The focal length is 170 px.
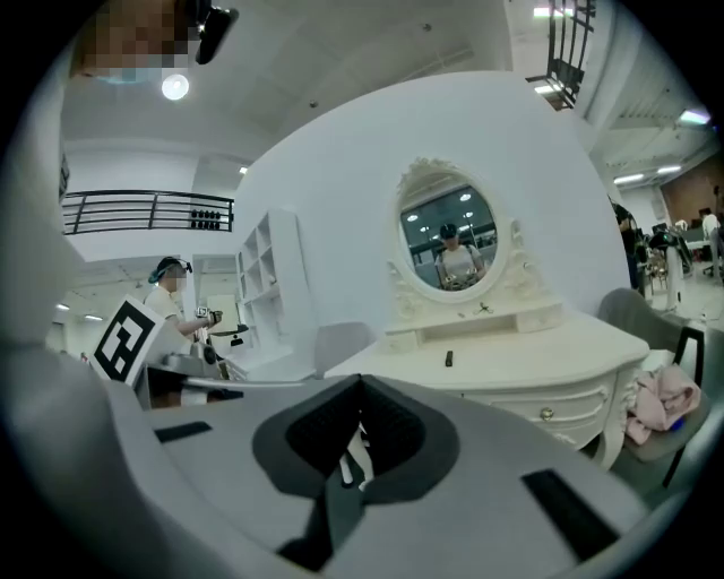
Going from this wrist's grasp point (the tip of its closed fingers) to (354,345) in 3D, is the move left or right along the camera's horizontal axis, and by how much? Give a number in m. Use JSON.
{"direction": "left", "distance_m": 0.055}

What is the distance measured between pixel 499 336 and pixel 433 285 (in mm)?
359

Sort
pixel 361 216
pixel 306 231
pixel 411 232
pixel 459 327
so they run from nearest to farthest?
pixel 459 327, pixel 411 232, pixel 361 216, pixel 306 231

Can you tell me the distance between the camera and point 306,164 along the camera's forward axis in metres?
1.289

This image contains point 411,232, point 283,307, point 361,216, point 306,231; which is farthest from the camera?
point 306,231

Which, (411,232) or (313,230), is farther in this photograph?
(313,230)

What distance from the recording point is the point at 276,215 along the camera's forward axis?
124.0 centimetres

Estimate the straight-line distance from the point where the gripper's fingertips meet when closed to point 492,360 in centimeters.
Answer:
48.9

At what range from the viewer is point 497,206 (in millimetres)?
555

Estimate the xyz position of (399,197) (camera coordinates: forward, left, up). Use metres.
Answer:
(0.788, -0.177, 0.466)

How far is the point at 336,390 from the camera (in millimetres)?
87

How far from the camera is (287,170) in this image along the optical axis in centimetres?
147.0

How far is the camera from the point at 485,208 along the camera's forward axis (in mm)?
607

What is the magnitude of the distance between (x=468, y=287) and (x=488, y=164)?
56.0cm

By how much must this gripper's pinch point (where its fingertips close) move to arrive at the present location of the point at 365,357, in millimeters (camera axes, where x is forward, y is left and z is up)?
(608, -13, -245)

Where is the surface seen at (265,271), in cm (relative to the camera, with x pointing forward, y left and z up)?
(127.2, 80.9, 14.5)

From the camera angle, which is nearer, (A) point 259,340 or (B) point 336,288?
(B) point 336,288

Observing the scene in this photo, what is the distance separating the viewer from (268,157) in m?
1.769

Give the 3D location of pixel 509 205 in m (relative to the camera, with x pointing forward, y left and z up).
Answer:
(0.524, -0.586, 0.342)

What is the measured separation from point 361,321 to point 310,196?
3.542ft

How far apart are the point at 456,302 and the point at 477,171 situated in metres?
0.590

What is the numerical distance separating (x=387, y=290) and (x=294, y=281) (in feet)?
2.456

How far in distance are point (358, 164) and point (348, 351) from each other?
1.205 metres

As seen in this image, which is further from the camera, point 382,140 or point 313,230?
point 313,230

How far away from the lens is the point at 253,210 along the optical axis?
2005 mm

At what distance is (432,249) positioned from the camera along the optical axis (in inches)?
30.31

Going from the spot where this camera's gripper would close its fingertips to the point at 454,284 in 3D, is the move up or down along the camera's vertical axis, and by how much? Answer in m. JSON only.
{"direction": "up", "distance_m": 0.077}
